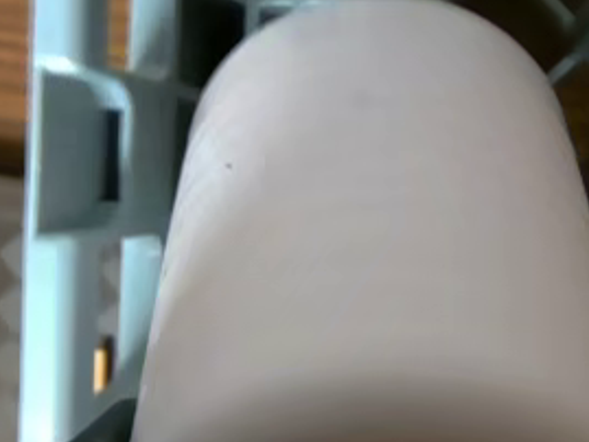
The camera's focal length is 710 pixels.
the spot at x=320, y=84 range from camera:
4.1 inches.
depth reading for the spot at x=355, y=222:
3.3 inches.
viewer distance to the spot at x=530, y=324:
2.9 inches.
Euclidean distance the spot at x=355, y=222 to the spot at x=320, y=84:
1.2 inches.
est. distance the spot at x=495, y=20 to the spot at x=12, y=18:
6.1 inches.
the spot at x=12, y=18 vs the spot at x=533, y=392 nearer:
The spot at x=533, y=392.
